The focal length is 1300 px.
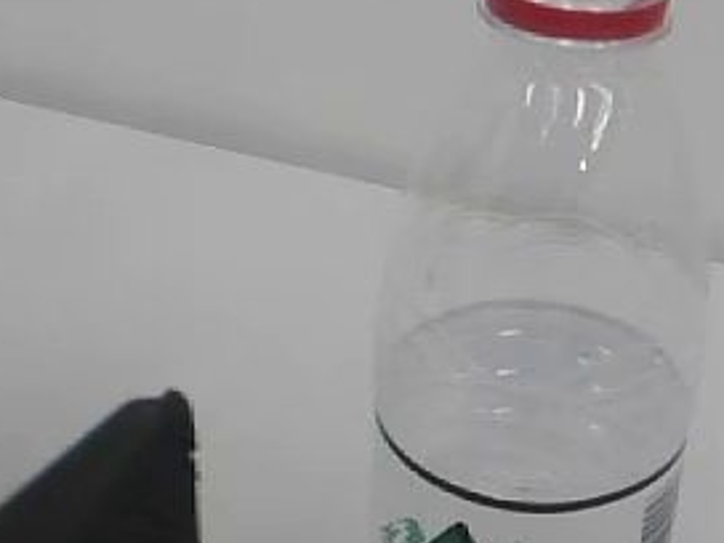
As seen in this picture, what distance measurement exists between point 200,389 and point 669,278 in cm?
19.1

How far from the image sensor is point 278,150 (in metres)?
0.604

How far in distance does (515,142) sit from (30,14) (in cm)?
44.7

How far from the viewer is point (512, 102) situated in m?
0.214

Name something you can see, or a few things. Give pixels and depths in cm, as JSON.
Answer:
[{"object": "bottle", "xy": [539, 459], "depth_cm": 23.0}]

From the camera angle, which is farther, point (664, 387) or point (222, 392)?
point (222, 392)

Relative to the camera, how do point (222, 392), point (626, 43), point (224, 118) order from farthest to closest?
1. point (224, 118)
2. point (222, 392)
3. point (626, 43)

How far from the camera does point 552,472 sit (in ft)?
0.757

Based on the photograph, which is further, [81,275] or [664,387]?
[81,275]

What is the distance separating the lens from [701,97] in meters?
0.506

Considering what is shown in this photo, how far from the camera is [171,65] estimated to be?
0.602 meters

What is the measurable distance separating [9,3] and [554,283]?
1.499 feet

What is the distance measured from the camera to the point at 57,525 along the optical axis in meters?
0.098

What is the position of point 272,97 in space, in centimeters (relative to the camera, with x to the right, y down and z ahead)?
(-4.0, -7.8, 58.9)

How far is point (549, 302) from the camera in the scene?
0.225 meters

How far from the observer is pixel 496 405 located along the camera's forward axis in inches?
9.09

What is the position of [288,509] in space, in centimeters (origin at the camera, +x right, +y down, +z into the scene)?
(-2.1, 7.1, 40.9)

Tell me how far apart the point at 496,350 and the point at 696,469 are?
0.220 metres
